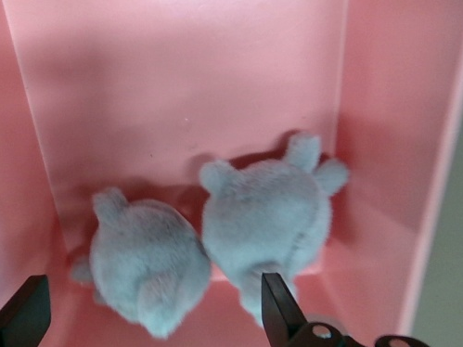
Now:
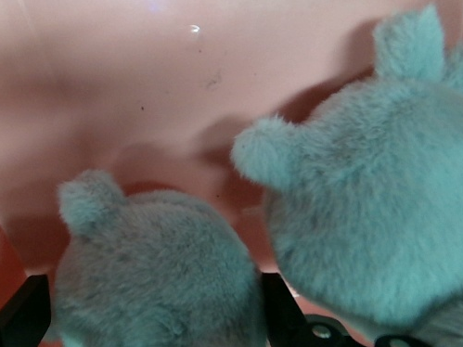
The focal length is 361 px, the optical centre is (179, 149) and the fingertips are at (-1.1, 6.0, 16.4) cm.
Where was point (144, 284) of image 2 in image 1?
[130, 246]
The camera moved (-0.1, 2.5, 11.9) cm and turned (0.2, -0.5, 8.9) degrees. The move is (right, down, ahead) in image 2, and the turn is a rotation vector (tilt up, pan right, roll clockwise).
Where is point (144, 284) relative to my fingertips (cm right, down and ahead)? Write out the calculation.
Match in image 1: (130, 246)
Lens distortion: small
Without the rotation = (130, 246) rotated by (-0.2, 0.5, -8.9) degrees = (149, 253)
Shift in y = 253 - 284 = -31 px
Pixels from centre = 253 - 149 = 104 px
Depth = (focal length · move down - pixels from centre · move ahead) / shift = (361 · 2.5 - 104 · 11.9) / (-31) = (902.5 - 1237.6) / (-31) = -335.1 / (-31) = 10.8 cm
Right of the camera = (x - centre x) · depth / focal length = (144 - 179) · 10.8 / 361 = -1.0 cm
Down from the camera = (y - centre y) · depth / focal length = (284 - 149) · 10.8 / 361 = 4.0 cm
From the fingertips = (right, down, depth) - fingertips = (-1.0, 4.0, 10.8) - (-1.1, 6.0, 16.4) = (0.1, -2.0, -5.6) cm
Is that point where the fingertips would close? no
